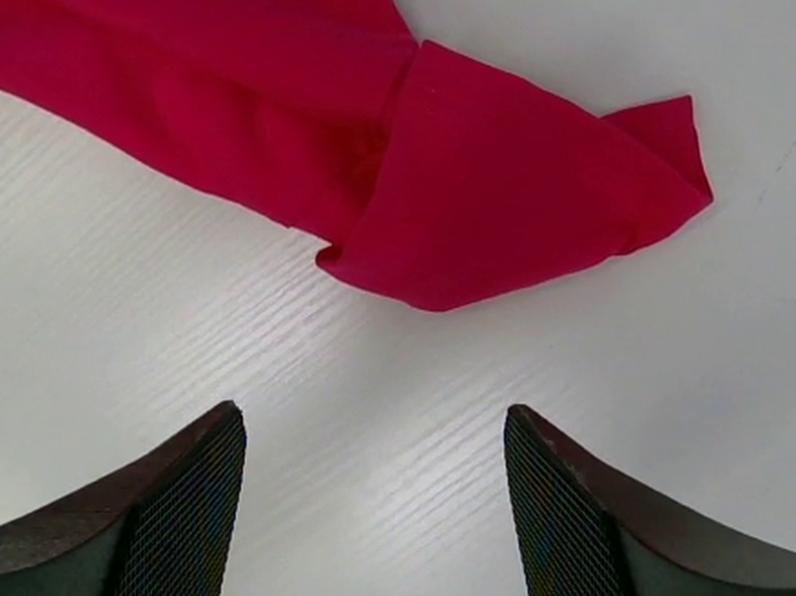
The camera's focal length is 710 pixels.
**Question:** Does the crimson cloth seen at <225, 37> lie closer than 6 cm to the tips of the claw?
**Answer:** No

